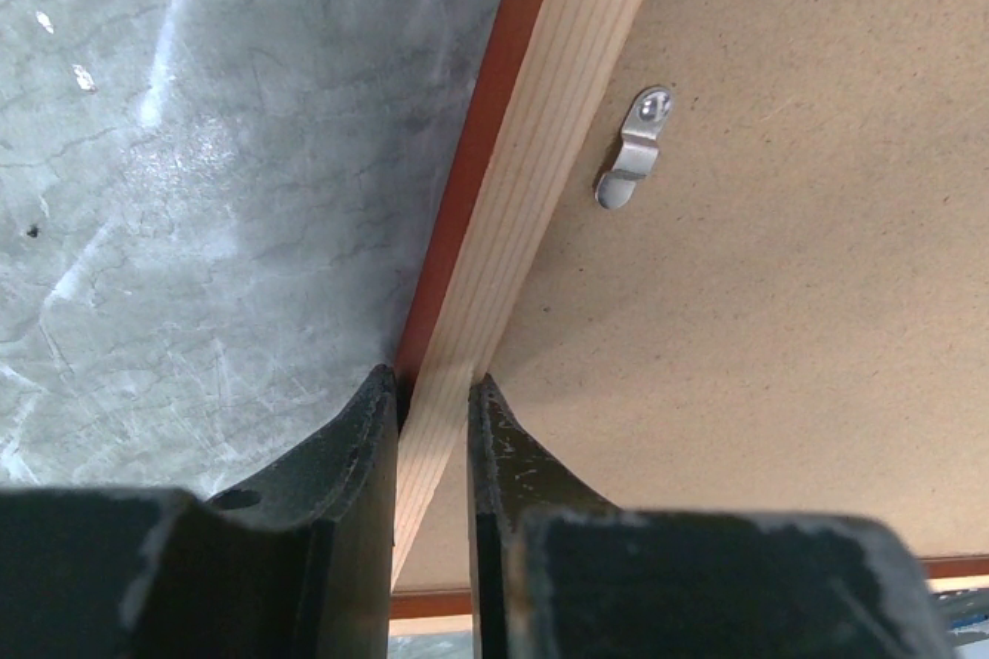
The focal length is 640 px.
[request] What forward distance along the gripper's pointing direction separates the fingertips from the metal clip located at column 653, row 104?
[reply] Roughly 0.015 meters.
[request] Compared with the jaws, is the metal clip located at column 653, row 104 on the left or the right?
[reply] Right.
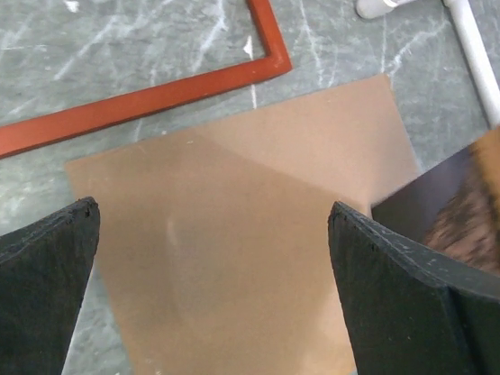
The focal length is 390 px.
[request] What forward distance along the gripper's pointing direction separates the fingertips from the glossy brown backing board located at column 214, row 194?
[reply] Roughly 0.131 meters.
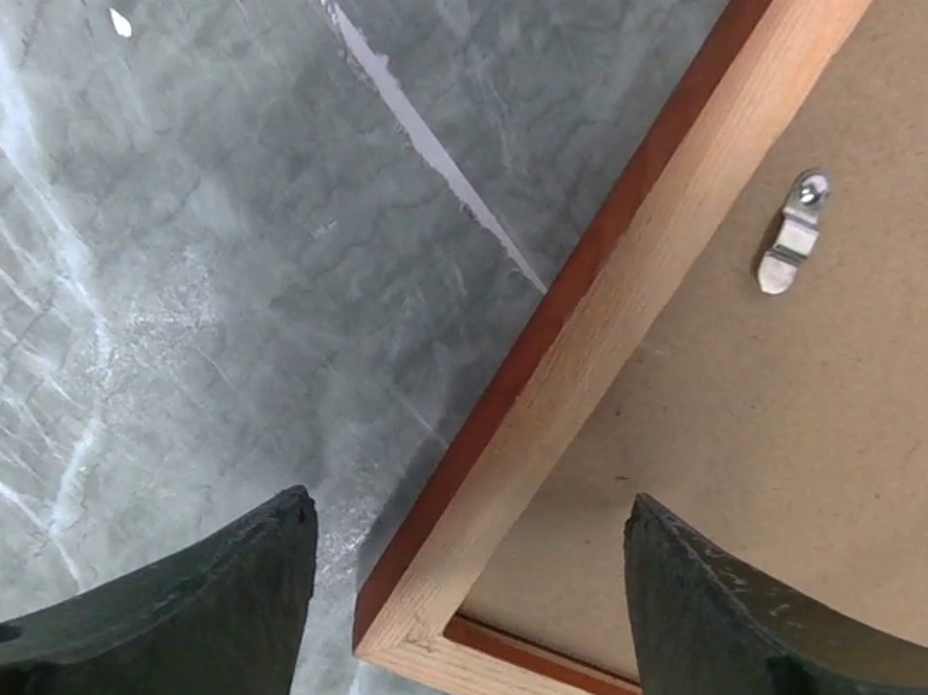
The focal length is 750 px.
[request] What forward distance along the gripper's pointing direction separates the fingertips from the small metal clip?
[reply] Roughly 0.037 meters.
